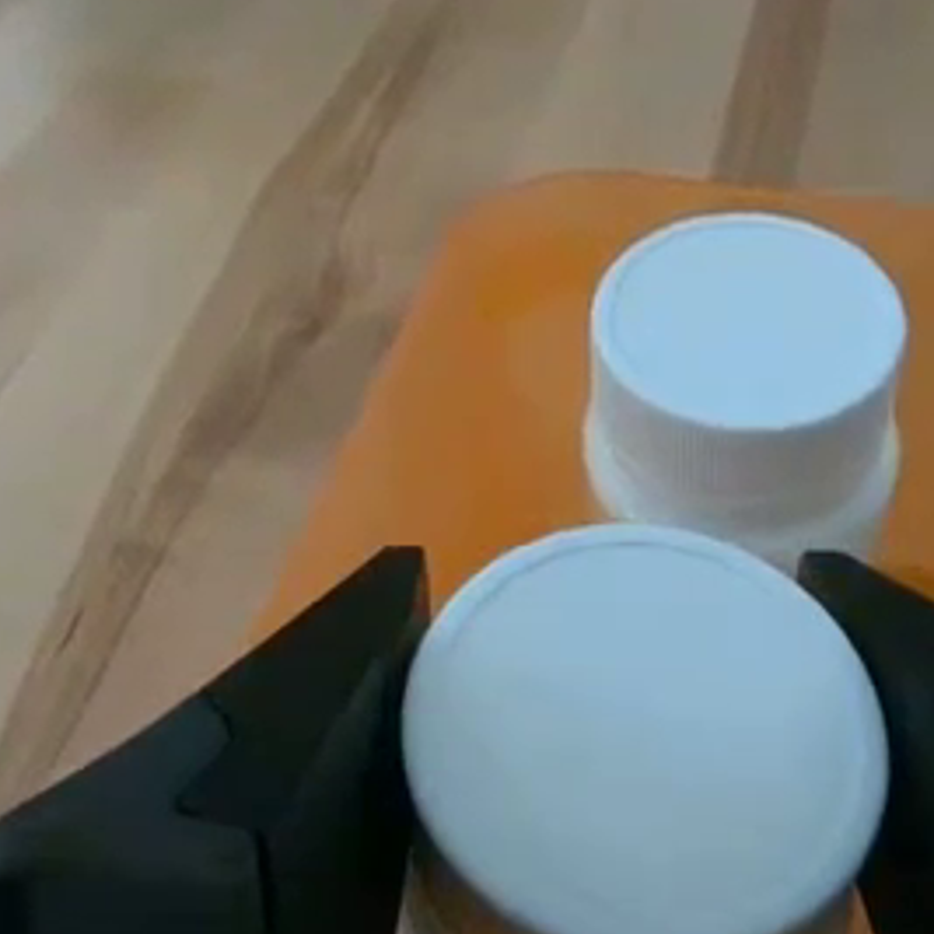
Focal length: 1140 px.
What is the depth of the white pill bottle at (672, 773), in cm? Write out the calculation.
Actual size: about 3.5 cm
Edges: (407, 773), (886, 773)
Size in pixels = 886 - 407 = 479 px
Distance = focal length * actual size / size in pixels = 1140 * 3.5 / 479 = 8.3 cm
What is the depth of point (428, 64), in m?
0.32
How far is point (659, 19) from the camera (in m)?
0.32
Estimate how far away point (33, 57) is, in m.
0.35
